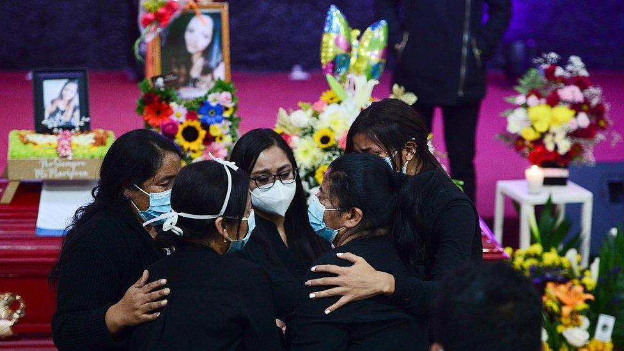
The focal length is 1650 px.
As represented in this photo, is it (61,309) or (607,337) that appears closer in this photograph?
(61,309)

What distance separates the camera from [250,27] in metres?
16.5

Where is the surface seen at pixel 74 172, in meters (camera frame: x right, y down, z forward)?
(-0.91, -0.01, 6.32)

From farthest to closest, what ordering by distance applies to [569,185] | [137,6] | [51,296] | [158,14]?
[137,6]
[569,185]
[158,14]
[51,296]

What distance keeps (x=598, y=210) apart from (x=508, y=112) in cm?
91

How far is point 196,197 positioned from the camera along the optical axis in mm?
3641

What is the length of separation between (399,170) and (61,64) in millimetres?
11869

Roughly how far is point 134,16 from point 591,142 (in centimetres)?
702

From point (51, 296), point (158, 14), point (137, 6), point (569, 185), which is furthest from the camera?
point (137, 6)

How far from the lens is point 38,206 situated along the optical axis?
632cm

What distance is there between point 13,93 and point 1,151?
308 centimetres

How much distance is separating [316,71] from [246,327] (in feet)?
43.4

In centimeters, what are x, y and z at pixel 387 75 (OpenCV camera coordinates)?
(76, -101, 1664)

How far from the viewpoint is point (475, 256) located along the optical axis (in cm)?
445

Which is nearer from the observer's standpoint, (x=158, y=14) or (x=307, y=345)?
(x=307, y=345)

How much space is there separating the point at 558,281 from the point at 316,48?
1024 centimetres

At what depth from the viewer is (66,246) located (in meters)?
4.09

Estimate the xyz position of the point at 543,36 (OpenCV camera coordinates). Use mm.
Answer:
(2342, -1412, 16719)

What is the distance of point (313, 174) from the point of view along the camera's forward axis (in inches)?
241

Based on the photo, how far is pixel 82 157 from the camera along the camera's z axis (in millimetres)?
6305

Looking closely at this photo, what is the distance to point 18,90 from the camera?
14609 millimetres

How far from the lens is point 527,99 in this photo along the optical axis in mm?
8328
